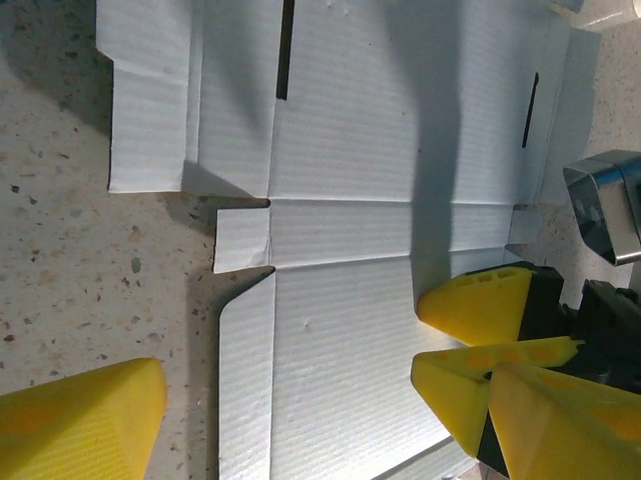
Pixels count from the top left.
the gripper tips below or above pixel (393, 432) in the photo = above
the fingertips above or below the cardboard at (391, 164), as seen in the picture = below
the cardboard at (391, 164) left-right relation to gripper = right
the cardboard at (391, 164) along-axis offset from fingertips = 13 cm
